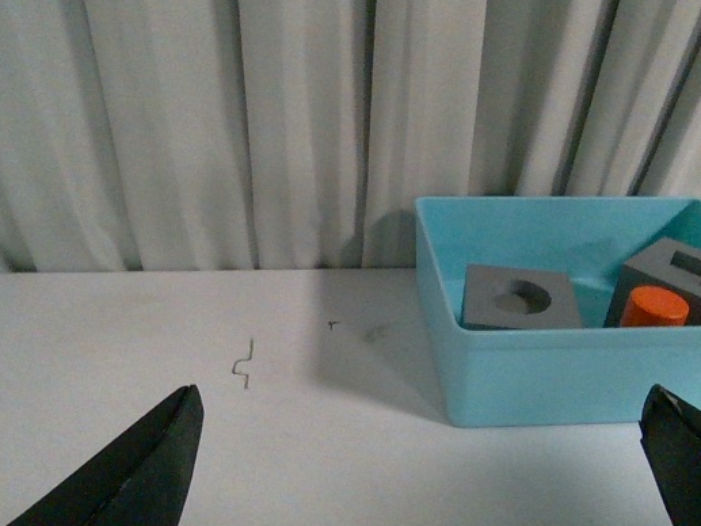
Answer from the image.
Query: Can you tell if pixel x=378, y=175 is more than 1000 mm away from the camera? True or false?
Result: false
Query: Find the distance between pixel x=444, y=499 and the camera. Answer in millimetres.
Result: Estimated at 371 mm.
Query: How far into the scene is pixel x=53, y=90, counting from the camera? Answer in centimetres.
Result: Looks like 50.0 cm.
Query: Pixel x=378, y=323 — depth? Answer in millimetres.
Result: 548 mm.
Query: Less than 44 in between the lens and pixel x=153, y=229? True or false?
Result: true
